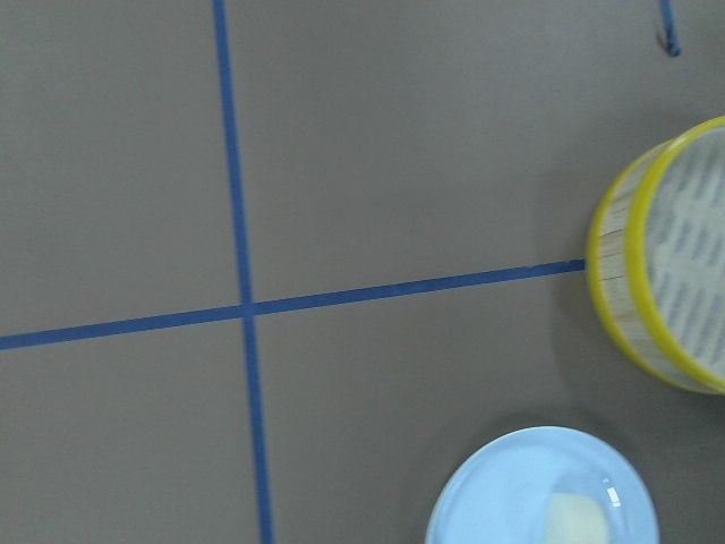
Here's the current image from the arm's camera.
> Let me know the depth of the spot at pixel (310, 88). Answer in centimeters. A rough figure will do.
43 cm
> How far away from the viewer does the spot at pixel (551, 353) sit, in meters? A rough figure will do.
0.43 m
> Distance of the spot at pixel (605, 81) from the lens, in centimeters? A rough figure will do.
45 cm
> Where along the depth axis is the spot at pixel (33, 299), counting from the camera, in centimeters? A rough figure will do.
41 cm
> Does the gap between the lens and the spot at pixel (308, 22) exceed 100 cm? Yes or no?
No
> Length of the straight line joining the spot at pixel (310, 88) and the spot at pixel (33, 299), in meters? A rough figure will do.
0.27 m
